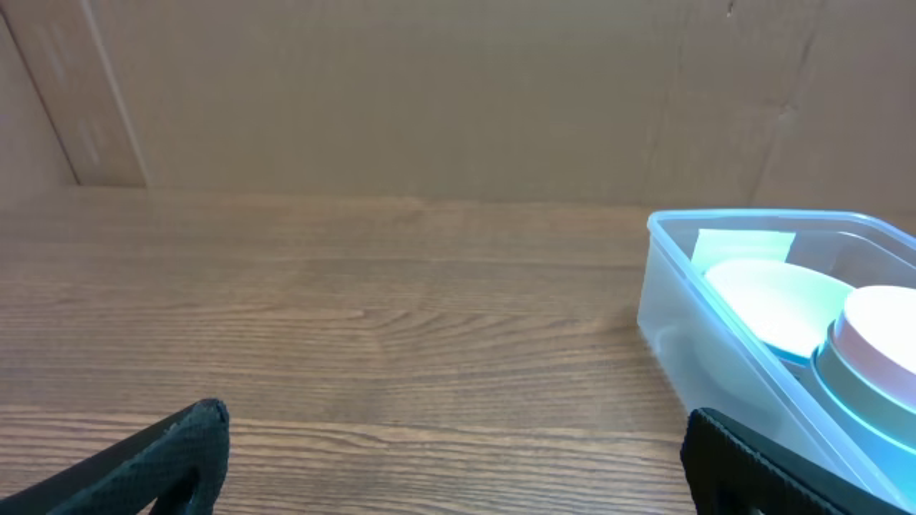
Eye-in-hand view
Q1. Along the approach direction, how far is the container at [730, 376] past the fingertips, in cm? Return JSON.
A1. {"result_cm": 13.2}

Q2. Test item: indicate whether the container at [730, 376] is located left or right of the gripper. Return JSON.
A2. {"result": "right"}

